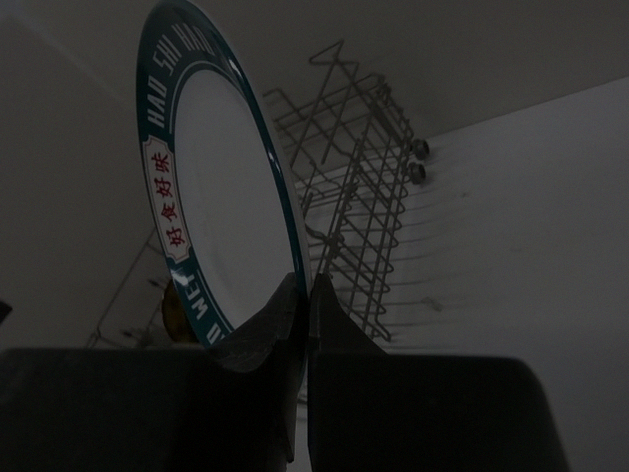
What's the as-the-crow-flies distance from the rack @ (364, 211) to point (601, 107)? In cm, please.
34.2cm
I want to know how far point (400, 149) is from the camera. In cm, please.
60.1cm
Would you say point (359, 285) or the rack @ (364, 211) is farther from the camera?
The rack @ (364, 211)
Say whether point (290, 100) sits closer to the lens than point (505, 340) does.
No
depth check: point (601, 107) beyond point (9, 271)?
No
